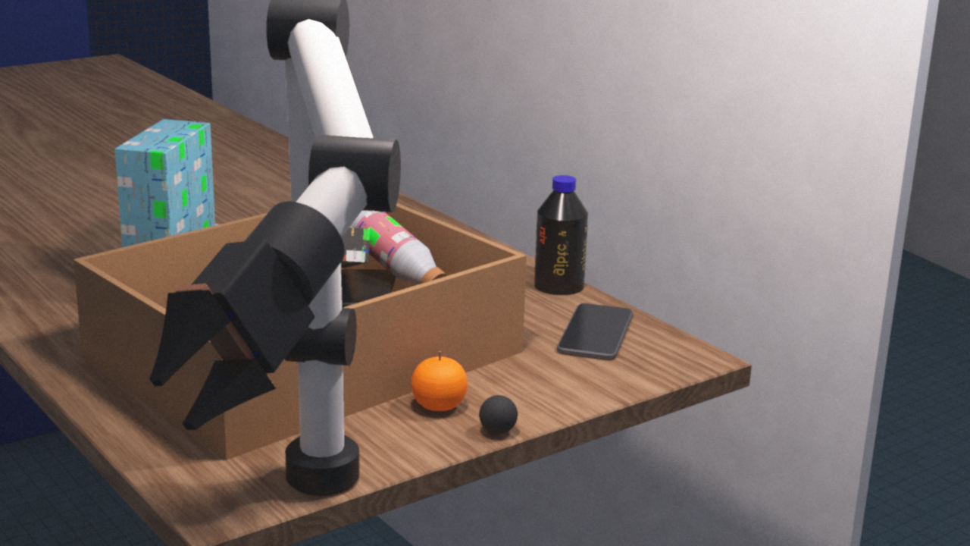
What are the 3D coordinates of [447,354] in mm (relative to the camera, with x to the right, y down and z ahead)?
(-41, 90, 1521)

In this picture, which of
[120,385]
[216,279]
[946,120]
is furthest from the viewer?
[946,120]

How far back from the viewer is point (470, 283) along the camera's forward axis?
1512 mm

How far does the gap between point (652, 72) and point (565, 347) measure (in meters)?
0.53

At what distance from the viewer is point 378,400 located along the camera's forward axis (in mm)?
1470

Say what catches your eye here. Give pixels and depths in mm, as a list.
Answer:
- phone (595, 331): 1644 mm

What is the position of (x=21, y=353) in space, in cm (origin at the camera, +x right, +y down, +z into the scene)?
(-52.5, 9.1, 156.6)

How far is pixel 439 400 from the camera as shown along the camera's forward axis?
143.4 centimetres

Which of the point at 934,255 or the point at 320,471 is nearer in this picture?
the point at 320,471

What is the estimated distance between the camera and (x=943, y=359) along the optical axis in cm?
370.4

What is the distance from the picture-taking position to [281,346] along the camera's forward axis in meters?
0.91

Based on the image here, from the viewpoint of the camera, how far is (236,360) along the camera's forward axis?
0.90 m

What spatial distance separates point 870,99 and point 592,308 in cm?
41.7

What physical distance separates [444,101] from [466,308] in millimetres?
934

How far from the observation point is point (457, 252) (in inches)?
64.58

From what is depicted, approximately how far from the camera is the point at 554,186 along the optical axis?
1741 mm

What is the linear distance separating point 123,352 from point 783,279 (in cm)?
85.8

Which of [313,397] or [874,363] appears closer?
[313,397]
